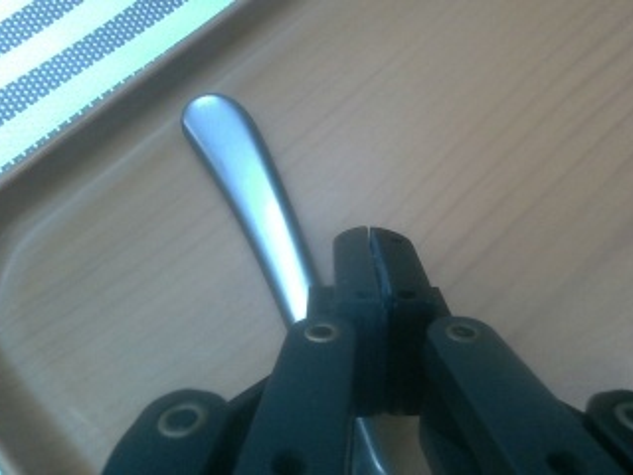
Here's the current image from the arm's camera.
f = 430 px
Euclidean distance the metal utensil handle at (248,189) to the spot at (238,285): 26 mm
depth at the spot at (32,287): 112 mm
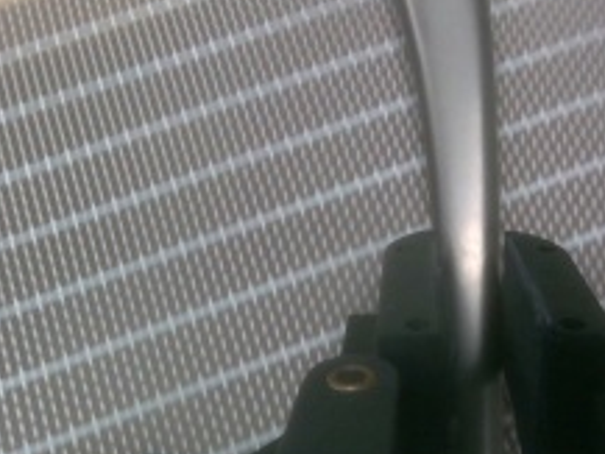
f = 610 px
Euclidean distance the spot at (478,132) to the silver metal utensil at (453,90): 8 mm
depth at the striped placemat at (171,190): 122 mm
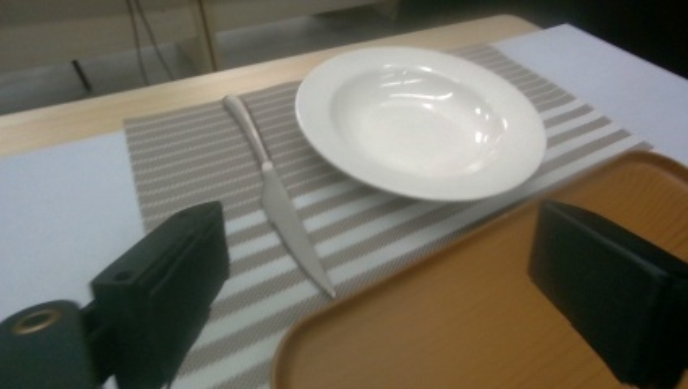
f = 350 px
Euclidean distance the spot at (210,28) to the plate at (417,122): 1193 mm
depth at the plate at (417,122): 332 mm
